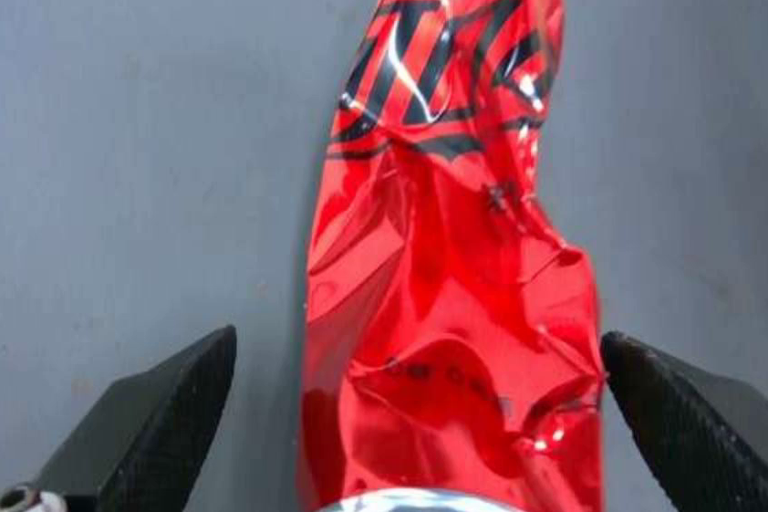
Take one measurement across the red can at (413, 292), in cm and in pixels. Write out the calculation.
Physical span ≈ 7.0 cm
Opposite edges: (309, 292), (596, 294)
Apparent span = √((596 - 309)² + (294 - 292)²) = 287 px
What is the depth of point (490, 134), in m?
0.111
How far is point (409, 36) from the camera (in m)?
0.124
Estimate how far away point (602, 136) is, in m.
0.165
